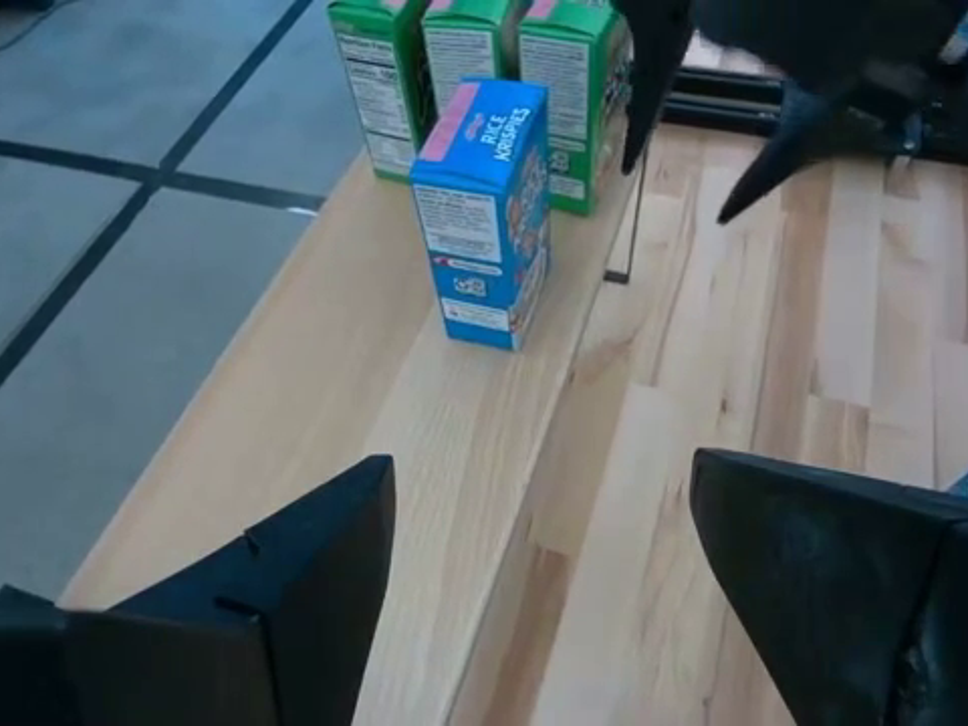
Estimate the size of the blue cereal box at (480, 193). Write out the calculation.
Actual size ≈ 13.3 cm
Edges: (478, 81), (483, 344)
Size in pixels = √((483 − 478)² + (344 − 81)²) = 263 px
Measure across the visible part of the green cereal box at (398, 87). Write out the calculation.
Actual size ≈ 4.8 cm
Edges: (352, 92), (429, 85)
Size in pixels = √((429 − 352)² + (92 − 85)²) = 77 px
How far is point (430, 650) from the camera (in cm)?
28.4
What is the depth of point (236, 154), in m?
2.061
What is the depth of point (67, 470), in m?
1.483
